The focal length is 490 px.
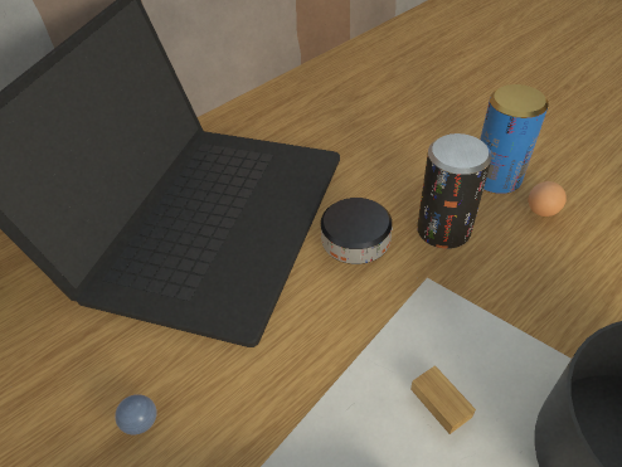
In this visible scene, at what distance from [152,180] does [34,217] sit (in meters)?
0.179

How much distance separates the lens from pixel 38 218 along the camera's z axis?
516 mm

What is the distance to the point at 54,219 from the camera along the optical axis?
0.533m

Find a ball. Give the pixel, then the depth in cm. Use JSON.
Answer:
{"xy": [135, 414], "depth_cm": 43.4}

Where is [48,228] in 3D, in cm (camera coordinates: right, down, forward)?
(-27.2, -0.3, 52.6)

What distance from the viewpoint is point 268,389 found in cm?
47.8

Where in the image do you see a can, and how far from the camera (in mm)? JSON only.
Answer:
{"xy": [511, 134], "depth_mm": 578}

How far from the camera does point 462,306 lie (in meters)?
0.527

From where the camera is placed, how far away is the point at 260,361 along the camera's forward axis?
0.500 m

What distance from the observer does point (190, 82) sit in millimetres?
775

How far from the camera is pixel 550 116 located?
29.87 inches

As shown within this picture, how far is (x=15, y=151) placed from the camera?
49.5 centimetres

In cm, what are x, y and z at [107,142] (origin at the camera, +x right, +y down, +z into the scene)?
(-23.6, -10.3, 59.8)
